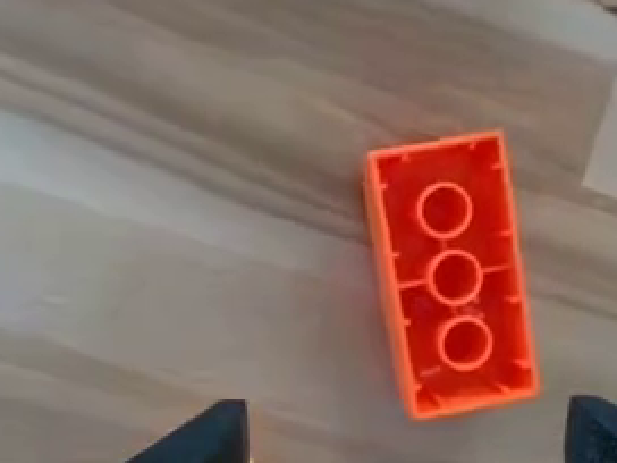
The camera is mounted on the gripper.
Q: Give me the range from the camera to pixel (486, 19). Round it. Reply in plain English.
A: About 20 cm.
Q: What's the camera depth reading for pixel (463, 430)? Round it. Reply in plain English.
A: 20 cm or so.
Q: depth from camera for the red-orange block near (452, 271)
Round it. Reply in plain English.
A: About 18 cm.
Q: I need the actual distance from the red-orange block near (452, 271) to pixel (486, 19), not the on-screen one. Round it. Reply in plain English.
A: Close to 7 cm.
